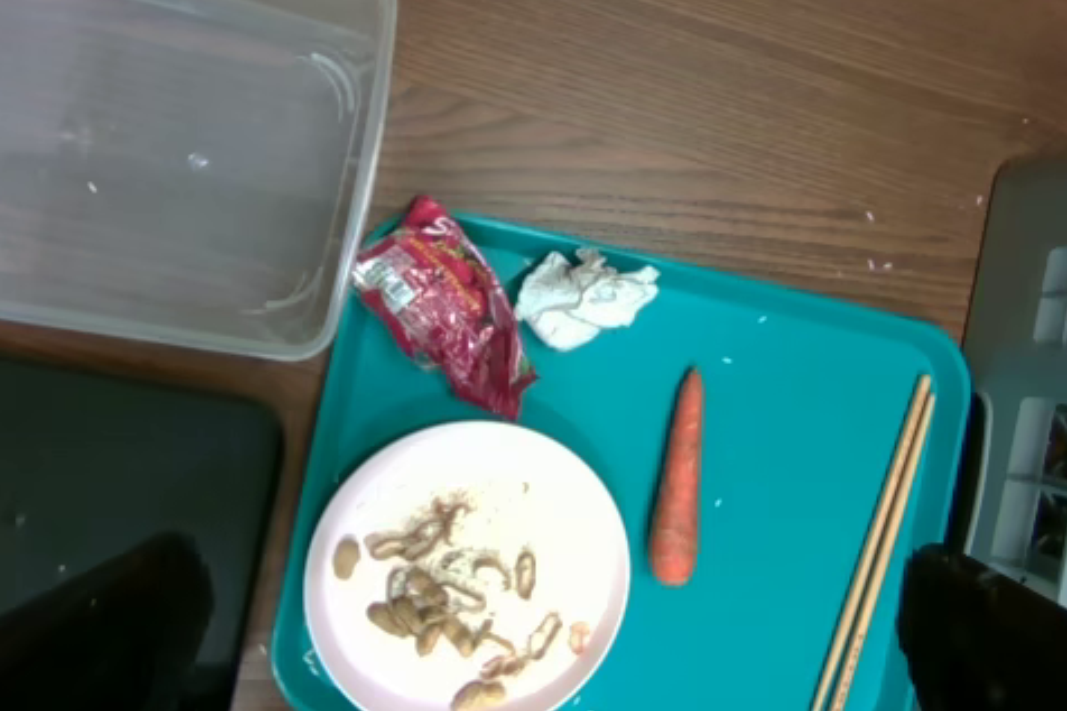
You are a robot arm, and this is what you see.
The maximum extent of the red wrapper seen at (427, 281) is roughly 120 mm.
